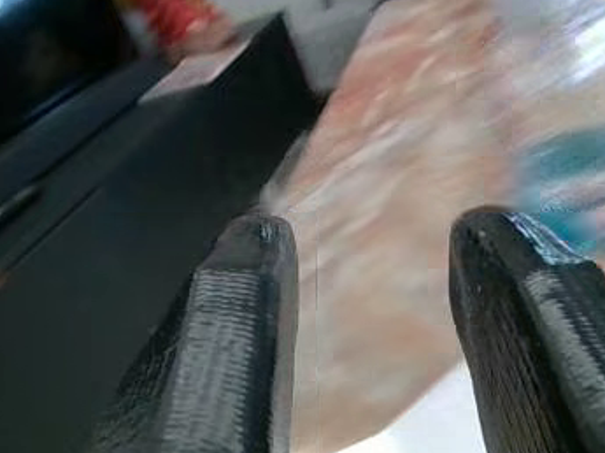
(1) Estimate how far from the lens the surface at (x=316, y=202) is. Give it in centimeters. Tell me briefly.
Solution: Looks like 44.1 centimeters.
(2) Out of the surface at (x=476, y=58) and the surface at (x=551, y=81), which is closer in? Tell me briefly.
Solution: The surface at (x=551, y=81), by the look of it.
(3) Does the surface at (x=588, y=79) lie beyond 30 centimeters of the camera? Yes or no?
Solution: No
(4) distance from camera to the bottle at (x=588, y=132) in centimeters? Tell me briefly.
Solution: It's about 21.1 centimeters away.
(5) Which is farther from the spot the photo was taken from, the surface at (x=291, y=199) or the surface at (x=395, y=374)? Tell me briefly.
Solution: It's the surface at (x=291, y=199).
